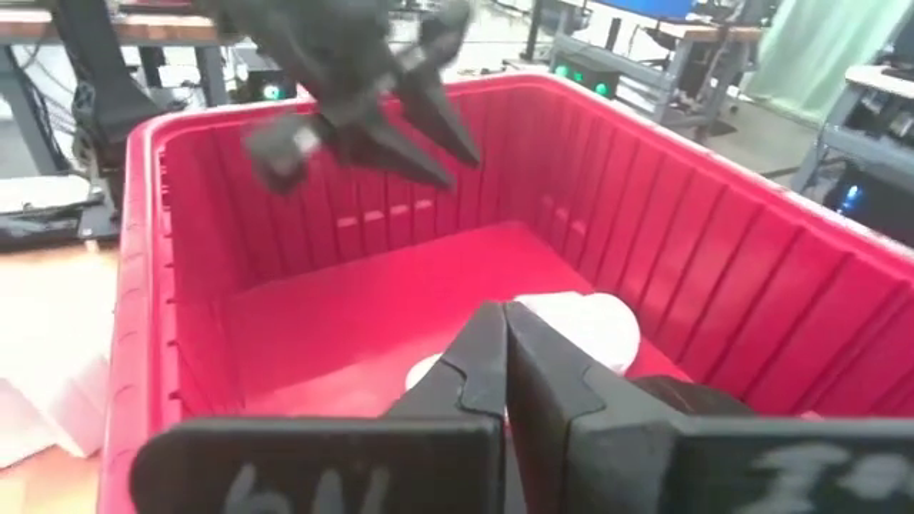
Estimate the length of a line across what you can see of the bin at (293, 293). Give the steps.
Physical size ≈ 45.0 cm
Opposite edges: (117, 317), (858, 225)
Apparent size = √((858 − 117)² + (317 − 225)²) = 747 px
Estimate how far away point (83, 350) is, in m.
0.34
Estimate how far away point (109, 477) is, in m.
0.16
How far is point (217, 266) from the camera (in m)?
0.48
